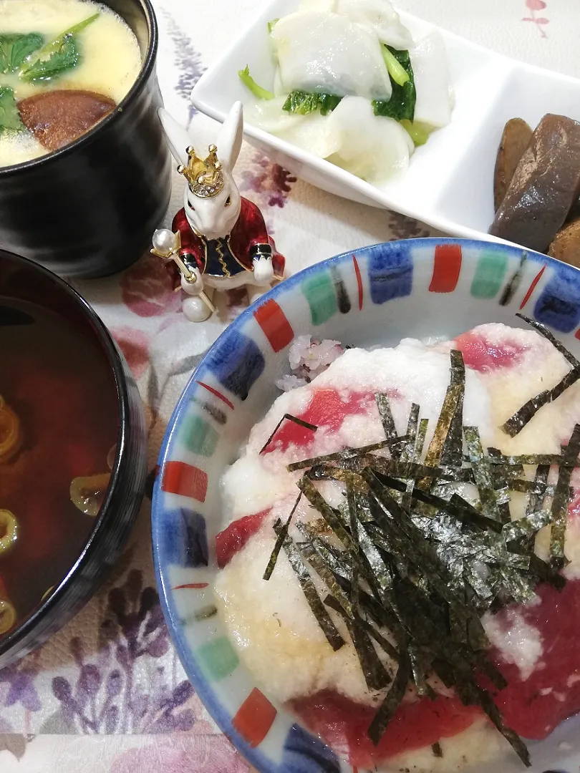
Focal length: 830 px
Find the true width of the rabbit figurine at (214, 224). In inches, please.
Approximately 1.3 in.

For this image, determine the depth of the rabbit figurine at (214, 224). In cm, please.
I'd estimate 23.0 cm.

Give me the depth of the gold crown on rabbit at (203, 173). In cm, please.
The depth is 22.3 cm.

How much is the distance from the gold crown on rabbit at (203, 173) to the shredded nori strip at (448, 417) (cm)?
Approximately 9.2 cm.

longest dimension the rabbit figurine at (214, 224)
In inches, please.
Roughly 2.4 in at its longest.

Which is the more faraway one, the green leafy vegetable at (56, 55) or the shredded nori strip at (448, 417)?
I think the green leafy vegetable.

